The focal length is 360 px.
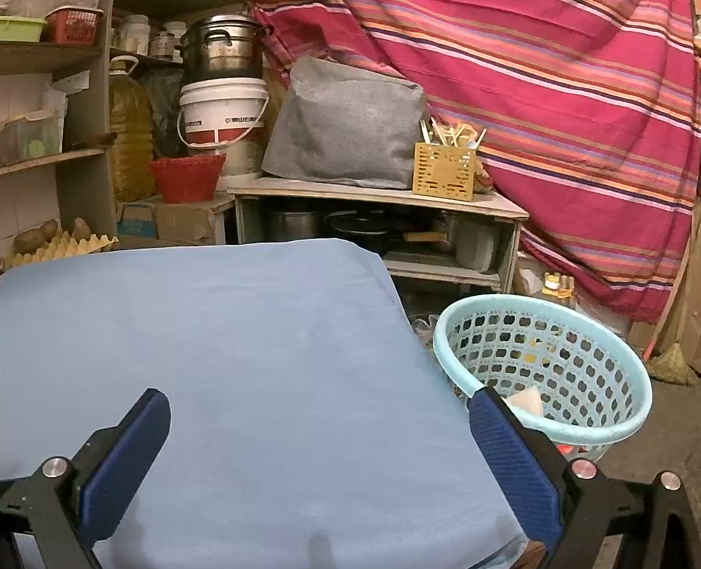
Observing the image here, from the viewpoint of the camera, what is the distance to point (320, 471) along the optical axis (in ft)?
0.698

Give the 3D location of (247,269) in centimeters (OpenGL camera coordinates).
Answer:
(-15.3, 2.3, -53.1)

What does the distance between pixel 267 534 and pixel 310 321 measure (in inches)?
9.97

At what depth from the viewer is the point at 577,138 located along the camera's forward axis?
997 millimetres

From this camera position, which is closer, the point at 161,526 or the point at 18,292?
the point at 161,526

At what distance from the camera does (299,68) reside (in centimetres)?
91.9

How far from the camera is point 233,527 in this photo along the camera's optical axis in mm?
166

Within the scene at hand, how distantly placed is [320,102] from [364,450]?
895 mm

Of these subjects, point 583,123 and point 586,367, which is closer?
point 586,367

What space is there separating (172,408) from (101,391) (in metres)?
0.077

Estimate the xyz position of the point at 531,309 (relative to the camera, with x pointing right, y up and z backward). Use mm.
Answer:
(236, -31, -434)

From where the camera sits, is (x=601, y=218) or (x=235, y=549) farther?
(x=601, y=218)

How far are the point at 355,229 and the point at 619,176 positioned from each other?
0.994 m

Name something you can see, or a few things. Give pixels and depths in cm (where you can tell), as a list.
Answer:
- pale turquoise basket (629, 381)
- grey cushion (346, 121): 88.8 cm
- yellow holder (445, 172): 83.6 cm
- whitish scrap (526, 400)

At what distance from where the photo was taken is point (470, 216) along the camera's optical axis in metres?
0.932

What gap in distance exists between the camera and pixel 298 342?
356 mm

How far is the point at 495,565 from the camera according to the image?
0.168 m

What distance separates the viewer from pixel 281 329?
37.7 cm
